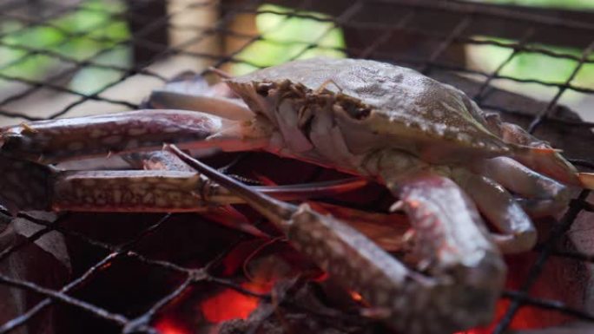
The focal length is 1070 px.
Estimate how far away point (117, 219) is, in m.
0.43
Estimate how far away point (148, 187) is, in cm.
37.3
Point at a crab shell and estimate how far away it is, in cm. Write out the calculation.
Position in the image: (378, 115)
Edge pixels: (227, 81), (573, 167)
Size in the image = sqrt((573 - 227)**2 + (167 - 81)**2) = 357 px
Real size ~ 12.5 cm
Distance from the camera = focal length * real size / size in the image = 1070 * 12.5 / 357 = 37.5 cm
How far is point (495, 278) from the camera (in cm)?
31.8
